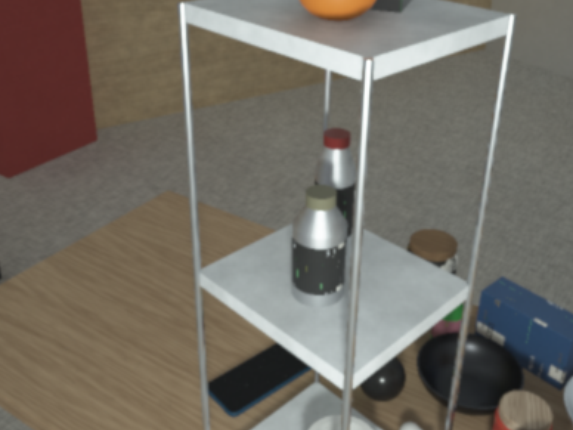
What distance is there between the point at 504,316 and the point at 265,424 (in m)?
0.402

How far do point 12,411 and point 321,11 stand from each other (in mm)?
784

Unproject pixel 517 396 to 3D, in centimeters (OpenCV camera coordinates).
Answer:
(29.7, 23.2, 87.4)

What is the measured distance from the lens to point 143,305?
118.6 centimetres

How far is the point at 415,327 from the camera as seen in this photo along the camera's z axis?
663mm

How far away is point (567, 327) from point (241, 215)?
1740 mm

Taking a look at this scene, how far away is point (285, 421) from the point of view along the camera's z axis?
94.5cm

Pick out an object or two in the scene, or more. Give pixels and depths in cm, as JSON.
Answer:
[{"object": "phone", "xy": [256, 379], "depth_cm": 102.6}, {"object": "box", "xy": [533, 331], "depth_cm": 101.2}]

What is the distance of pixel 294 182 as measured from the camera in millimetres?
2850

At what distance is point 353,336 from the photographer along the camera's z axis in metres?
0.575

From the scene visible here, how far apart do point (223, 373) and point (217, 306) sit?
0.159 meters

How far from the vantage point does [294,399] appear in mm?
979

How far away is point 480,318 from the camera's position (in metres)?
1.086

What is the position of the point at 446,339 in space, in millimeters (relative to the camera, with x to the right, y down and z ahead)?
(250, 192, 1056)

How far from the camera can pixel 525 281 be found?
7.396ft
